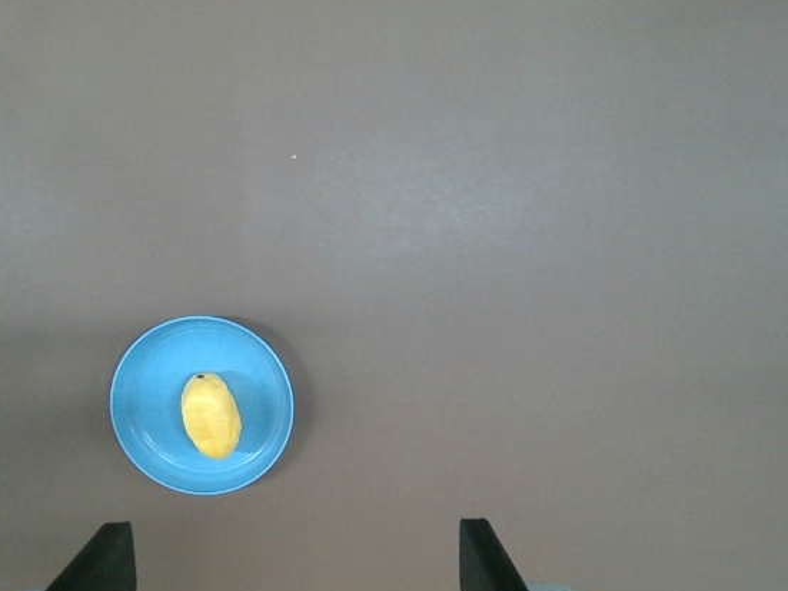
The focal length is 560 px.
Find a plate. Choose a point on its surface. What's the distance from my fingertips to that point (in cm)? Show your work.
Where the fingertips would meet: pixel (297, 530), depth ≈ 16.4 cm
Plate: pixel (143, 412), depth ≈ 60.9 cm
Ahead = object depth − fingertip depth = 60.9 − 16.4 = 44.5 cm
Right of the fingertips ≈ -19.9 cm
Down from the fingertips ≈ 3.3 cm
Total distance = √(ahead² + right² + down²) = √(44.5² + (-19.9)² + 3.3²) = 48.9 cm
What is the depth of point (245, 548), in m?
0.637
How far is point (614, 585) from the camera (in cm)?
64.4
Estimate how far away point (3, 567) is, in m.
0.639
